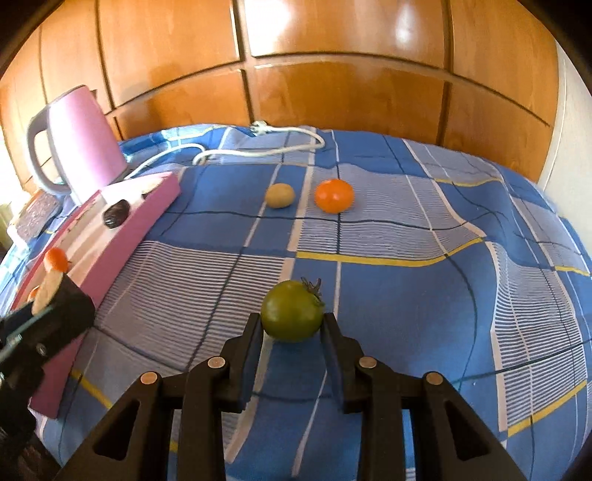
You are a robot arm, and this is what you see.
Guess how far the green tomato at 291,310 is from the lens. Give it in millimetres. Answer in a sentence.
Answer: From where the picture was taken, the green tomato at 291,310 is about 105 mm away.
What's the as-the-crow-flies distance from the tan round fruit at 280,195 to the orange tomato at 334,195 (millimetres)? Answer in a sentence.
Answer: The distance of the tan round fruit at 280,195 from the orange tomato at 334,195 is about 53 mm.
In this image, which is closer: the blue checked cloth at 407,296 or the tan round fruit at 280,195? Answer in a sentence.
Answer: In the comparison between the blue checked cloth at 407,296 and the tan round fruit at 280,195, the closer to the camera is the blue checked cloth.
